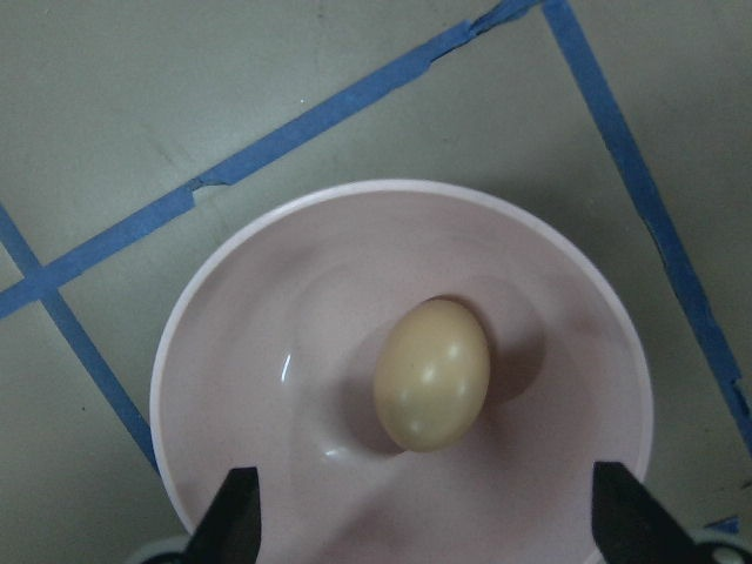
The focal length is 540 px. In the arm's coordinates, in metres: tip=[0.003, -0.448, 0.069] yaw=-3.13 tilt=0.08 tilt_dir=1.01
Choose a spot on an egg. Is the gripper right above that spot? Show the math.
Egg: pixel (435, 358)
Spot straight below the gripper: (418, 428)
Gap right in the image ≈ 0.006 m
Gap up in the image ≈ 0.024 m
Image right, in the arm's axes = (cos(yaw), sin(yaw)) = (cos(-3.13), sin(-3.13)) = (-1.000, -0.012)
Image up, in the arm's axes = (-sin(yaw), cos(yaw)) = (0.012, -1.000)
Move = gap right * image right + gap up * image up = 0.006 * (-1.000, -0.012) + 0.024 * (0.012, -1.000) = (-0.006, -0.024) m
New position = tip + move = (0.003, -0.448) + (-0.006, -0.024) = (-0.003, -0.472) m
Distance to move = sqrt((-0.006)^2 + (-0.024)^2) = 0.025 m
Lined up (within 0.02 m)? 0.025 >= 0.02, so no
